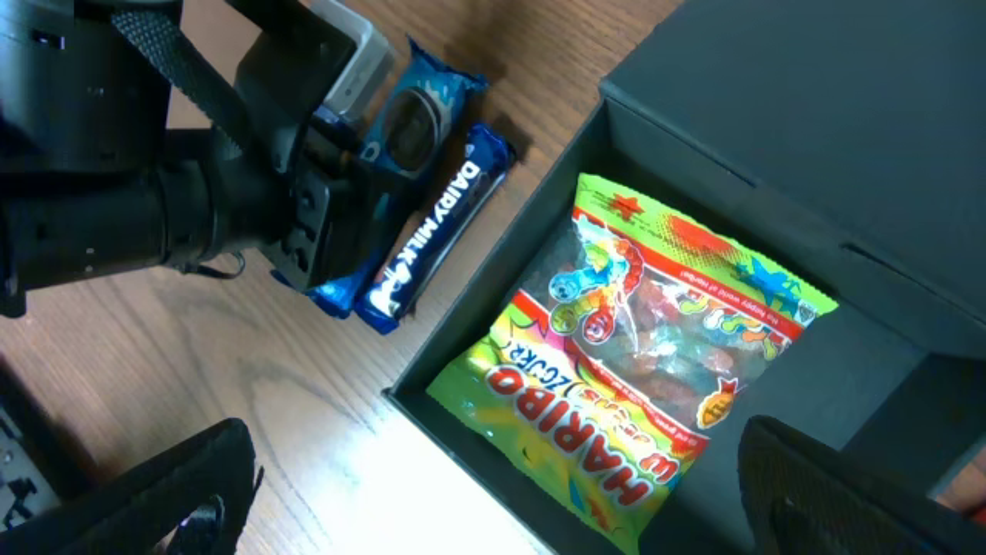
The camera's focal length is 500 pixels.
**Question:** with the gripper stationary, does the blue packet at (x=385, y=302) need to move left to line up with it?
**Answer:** no

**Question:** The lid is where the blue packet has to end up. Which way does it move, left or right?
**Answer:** right

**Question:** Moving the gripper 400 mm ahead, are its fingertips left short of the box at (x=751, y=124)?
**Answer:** no

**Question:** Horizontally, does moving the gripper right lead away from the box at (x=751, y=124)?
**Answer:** no

